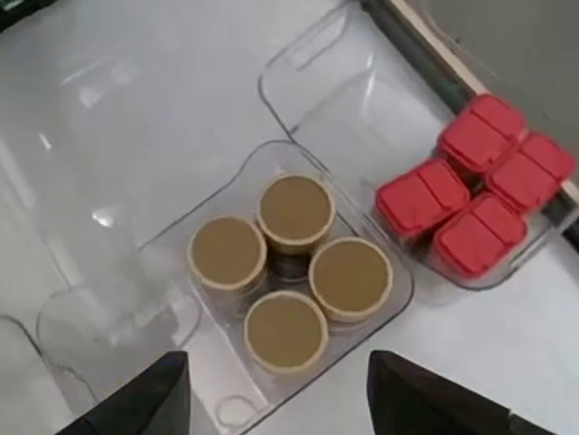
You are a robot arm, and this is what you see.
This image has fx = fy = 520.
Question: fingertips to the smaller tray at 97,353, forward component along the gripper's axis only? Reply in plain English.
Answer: Approx. 335mm.

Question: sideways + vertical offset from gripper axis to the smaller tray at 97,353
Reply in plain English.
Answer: Go 140mm left and 177mm down.

